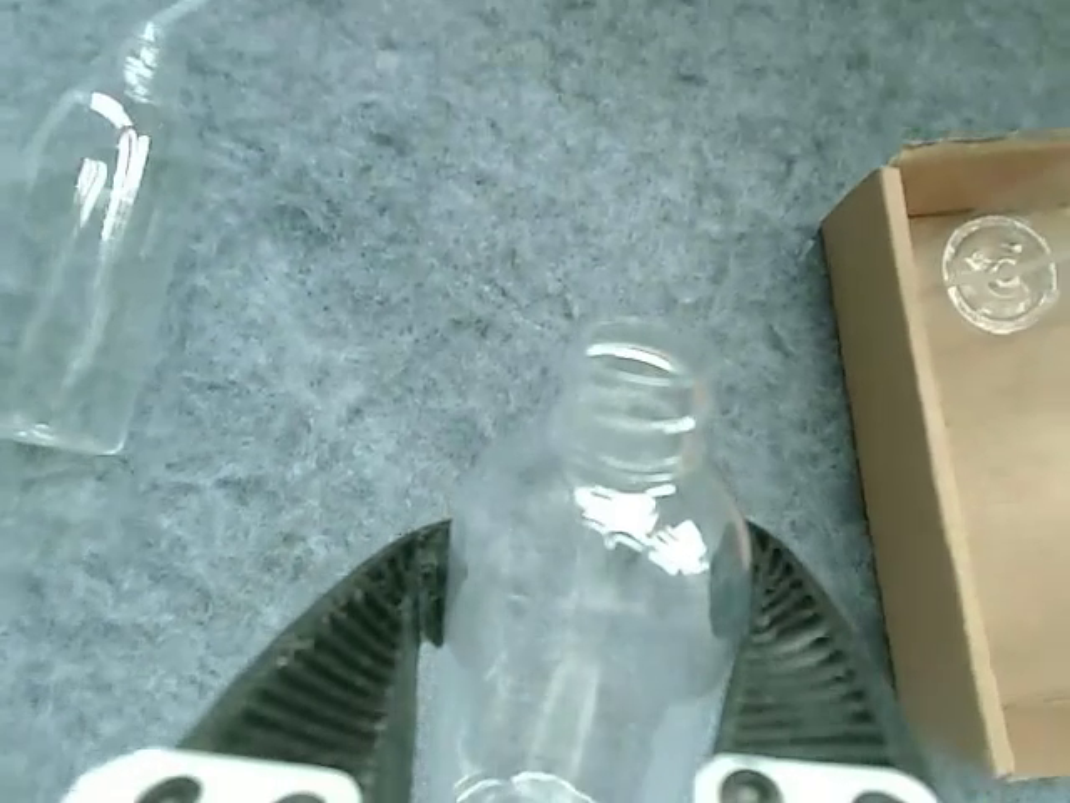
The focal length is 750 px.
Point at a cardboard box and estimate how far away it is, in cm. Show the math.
Position in the image: (945, 504)
Endpoints: (945, 141), (945, 755)
Span in the image = 755 − 141 = 614 px
Physical span ≈ 15.8 cm
Distance = focal length × physical span ÷ span in the image = 750 × 15.8 ÷ 614 = 19.3 cm
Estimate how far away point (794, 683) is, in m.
0.091
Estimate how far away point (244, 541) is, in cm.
20.9
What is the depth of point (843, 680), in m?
0.091
